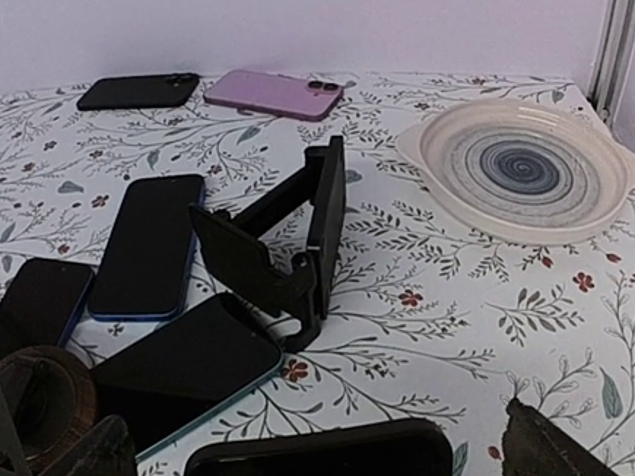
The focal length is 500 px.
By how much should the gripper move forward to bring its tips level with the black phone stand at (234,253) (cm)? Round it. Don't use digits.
nineteen centimetres

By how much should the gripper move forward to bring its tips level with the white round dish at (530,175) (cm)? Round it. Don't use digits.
twenty-nine centimetres

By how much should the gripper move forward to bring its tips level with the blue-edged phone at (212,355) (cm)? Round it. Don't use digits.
fifteen centimetres

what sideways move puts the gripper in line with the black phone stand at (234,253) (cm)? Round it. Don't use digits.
left: five centimetres

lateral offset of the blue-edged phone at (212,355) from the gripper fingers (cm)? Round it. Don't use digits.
left: six centimetres

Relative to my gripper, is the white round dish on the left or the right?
right

